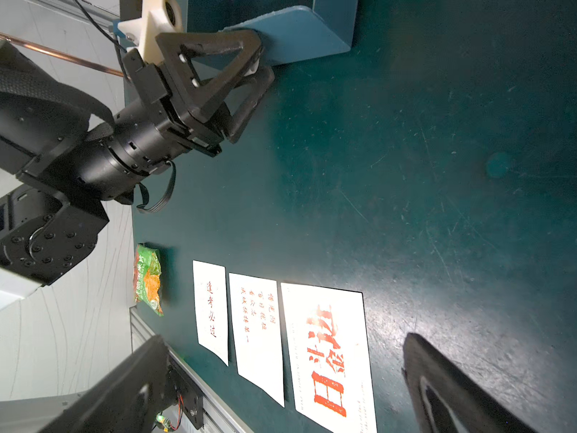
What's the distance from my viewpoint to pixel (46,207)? 19.0 cm
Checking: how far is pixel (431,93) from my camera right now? 18.3 cm
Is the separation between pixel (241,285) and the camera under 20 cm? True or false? False
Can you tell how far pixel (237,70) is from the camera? 19.0 cm
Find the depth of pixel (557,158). 14.6 cm
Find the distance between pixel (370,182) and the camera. 21.6 cm
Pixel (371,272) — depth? 21.9 cm
